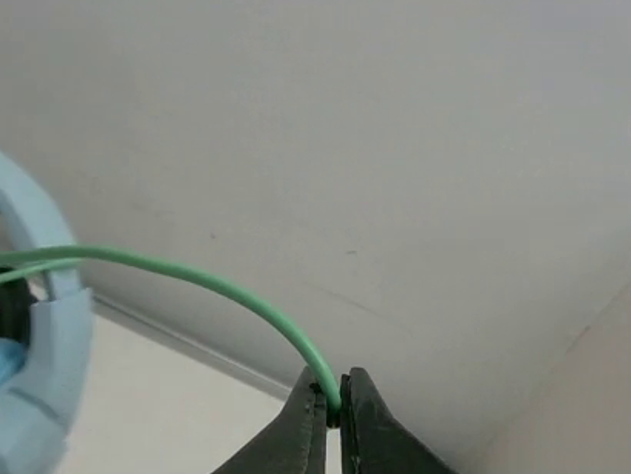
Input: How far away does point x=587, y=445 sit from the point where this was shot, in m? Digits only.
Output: 0.702
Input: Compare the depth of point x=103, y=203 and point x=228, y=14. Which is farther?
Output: point x=103, y=203
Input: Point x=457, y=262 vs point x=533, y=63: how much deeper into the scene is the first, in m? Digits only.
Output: 0.110
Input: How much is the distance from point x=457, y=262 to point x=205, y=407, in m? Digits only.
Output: 0.368
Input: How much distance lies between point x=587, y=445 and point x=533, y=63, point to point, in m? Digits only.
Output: 0.453
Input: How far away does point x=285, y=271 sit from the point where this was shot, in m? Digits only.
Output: 0.817
